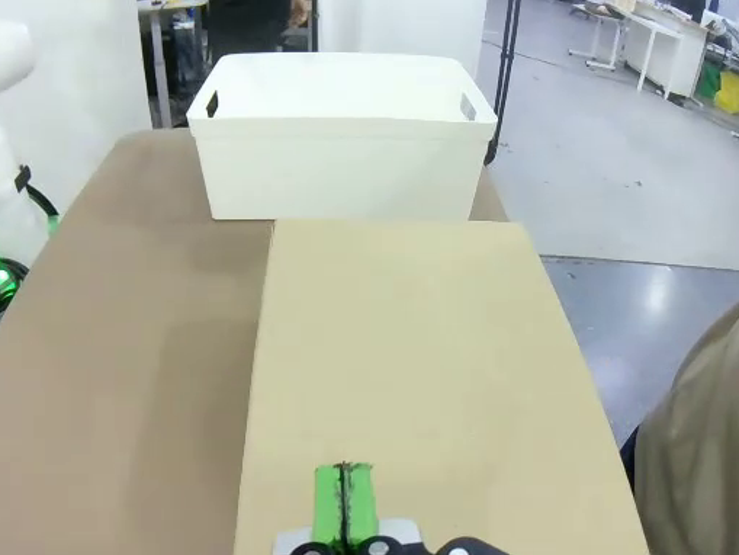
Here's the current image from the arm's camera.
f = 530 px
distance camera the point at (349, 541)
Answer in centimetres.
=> Approximately 11.0 centimetres.
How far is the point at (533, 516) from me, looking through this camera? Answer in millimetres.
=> Around 251 millimetres.
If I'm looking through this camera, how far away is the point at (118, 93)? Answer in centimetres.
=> 167.7 centimetres from the camera.
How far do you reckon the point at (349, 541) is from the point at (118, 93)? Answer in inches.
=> My estimate is 76.4 inches.
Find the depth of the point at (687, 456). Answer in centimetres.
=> Its depth is about 43.9 centimetres.
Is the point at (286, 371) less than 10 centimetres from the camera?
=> No.
